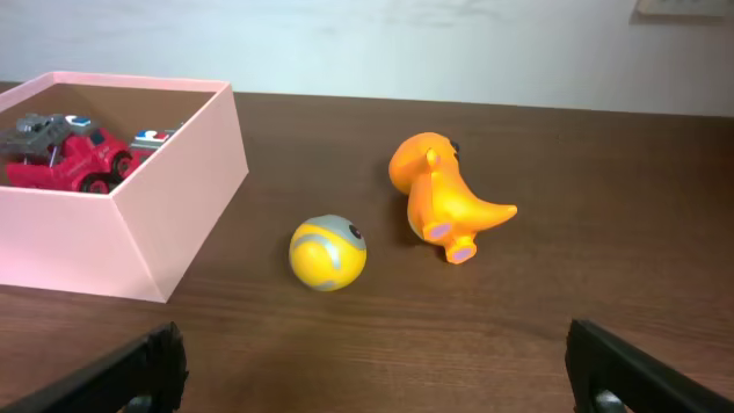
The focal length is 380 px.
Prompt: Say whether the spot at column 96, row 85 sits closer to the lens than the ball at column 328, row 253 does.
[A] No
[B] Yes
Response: [A] No

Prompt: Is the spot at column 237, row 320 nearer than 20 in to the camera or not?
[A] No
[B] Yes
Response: [B] Yes

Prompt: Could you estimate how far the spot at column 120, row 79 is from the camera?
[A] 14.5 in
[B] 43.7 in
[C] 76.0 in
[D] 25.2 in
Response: [A] 14.5 in

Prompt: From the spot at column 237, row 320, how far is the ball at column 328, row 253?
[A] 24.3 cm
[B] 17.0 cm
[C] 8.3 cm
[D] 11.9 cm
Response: [C] 8.3 cm

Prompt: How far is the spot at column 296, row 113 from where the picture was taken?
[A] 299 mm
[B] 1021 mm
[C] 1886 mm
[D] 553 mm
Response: [D] 553 mm

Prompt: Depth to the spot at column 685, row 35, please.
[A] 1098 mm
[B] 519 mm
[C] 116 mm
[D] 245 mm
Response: [B] 519 mm

